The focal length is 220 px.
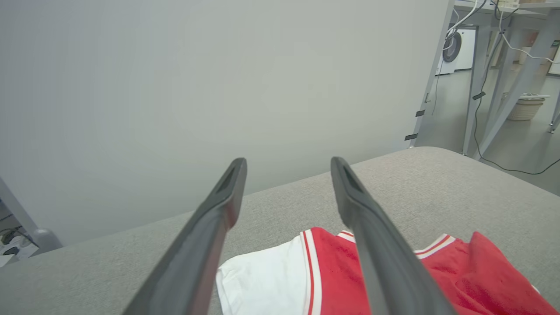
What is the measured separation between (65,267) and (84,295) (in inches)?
3.08

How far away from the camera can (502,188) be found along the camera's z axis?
41.1cm

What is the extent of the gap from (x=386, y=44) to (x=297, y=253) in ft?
1.997

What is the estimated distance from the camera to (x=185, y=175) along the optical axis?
22.20 inches

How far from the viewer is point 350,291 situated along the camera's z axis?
230 millimetres

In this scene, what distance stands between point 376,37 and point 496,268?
57.0cm

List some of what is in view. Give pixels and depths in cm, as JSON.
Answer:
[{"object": "garment", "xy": [332, 271], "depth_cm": 25.6}]

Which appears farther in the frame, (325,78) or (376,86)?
(376,86)

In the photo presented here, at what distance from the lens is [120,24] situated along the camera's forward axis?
387mm

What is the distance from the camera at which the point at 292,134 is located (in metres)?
0.621

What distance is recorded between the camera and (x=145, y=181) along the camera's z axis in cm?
53.4

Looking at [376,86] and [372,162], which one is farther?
[376,86]

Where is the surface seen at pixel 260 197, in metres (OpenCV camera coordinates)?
(-0.038, 0.091, 0.418)

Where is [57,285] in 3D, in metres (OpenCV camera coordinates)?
(-0.286, 0.175, 0.254)

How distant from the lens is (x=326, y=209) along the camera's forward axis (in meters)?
0.366

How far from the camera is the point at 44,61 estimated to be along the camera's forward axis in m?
0.369

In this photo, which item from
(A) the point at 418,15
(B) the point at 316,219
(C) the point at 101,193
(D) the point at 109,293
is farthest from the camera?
(A) the point at 418,15

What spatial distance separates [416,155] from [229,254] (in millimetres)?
519
